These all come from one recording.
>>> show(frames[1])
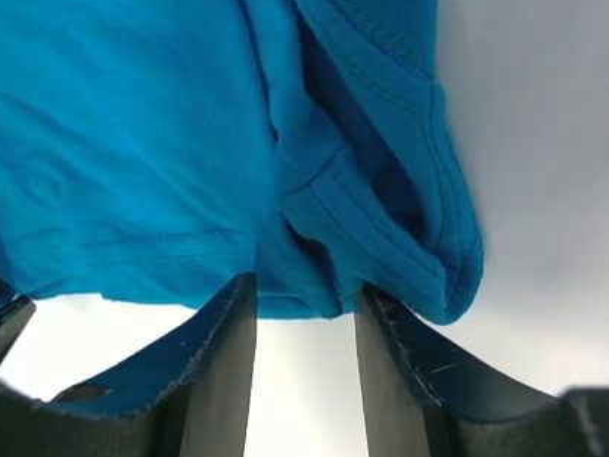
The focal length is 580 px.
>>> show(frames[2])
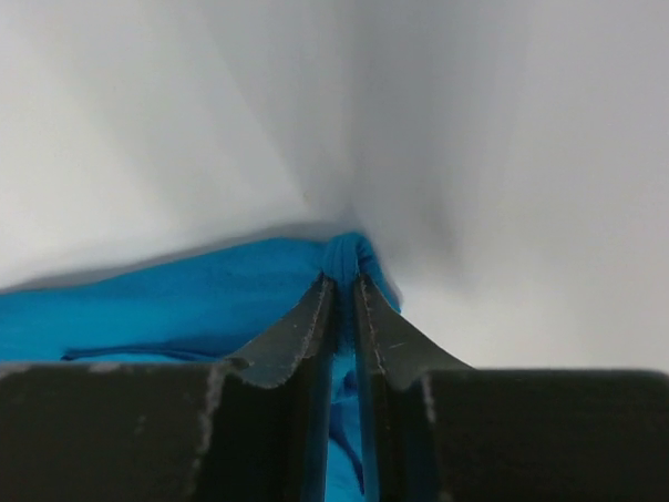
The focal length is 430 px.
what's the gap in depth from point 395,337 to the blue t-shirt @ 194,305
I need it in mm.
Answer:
Roughly 100mm.
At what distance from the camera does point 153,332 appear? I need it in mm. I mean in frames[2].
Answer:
Looks like 214mm.
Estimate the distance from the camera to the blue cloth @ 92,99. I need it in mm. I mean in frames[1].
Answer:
The camera is 162mm from the blue cloth @ 92,99.
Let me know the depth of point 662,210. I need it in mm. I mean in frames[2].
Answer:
That's 131mm.
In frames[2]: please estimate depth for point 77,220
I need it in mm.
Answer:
About 197mm.
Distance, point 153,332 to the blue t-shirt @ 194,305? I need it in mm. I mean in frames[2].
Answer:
Straight line: 35mm.
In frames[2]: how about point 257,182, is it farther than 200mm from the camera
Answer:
No
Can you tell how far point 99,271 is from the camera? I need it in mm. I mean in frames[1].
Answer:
200mm.
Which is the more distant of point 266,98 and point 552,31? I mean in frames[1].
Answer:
Point 266,98.
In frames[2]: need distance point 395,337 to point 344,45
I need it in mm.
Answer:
approx 91mm
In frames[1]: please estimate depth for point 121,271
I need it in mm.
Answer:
The depth is 195mm.
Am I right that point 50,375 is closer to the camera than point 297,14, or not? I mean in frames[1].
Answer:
No
